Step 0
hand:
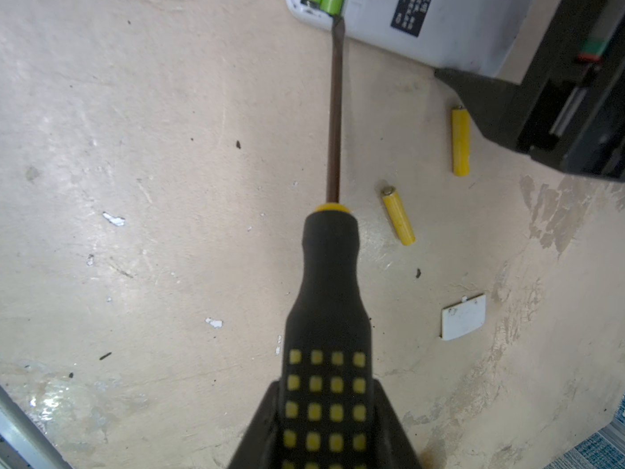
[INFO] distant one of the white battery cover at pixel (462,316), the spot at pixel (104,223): the white battery cover at pixel (462,316)
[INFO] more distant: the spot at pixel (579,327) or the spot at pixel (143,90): the spot at pixel (579,327)
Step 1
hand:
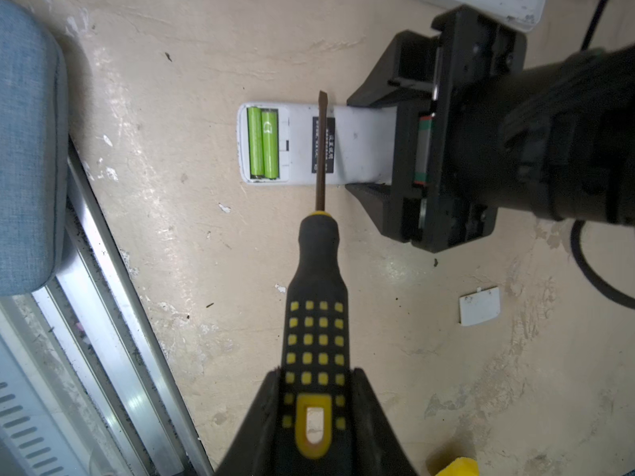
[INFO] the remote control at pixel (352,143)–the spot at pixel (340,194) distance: 4 centimetres
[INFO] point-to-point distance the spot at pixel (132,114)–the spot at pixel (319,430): 21 centimetres
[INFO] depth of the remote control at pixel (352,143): 21 centimetres
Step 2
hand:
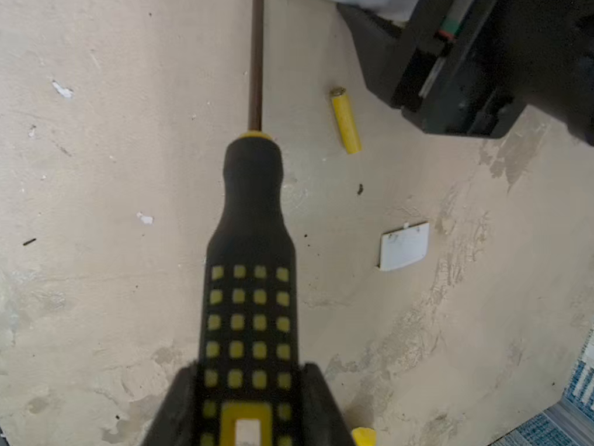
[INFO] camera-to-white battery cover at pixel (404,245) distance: 35 centimetres
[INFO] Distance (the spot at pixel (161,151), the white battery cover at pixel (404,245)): 22 centimetres
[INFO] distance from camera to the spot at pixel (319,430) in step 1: 7 centimetres
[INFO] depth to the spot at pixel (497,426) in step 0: 39 centimetres
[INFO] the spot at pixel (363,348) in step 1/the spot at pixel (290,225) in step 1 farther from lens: the spot at pixel (363,348) in step 1
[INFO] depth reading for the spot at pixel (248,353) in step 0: 21 centimetres
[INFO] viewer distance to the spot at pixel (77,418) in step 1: 22 centimetres
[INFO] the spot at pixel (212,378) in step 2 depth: 8 centimetres
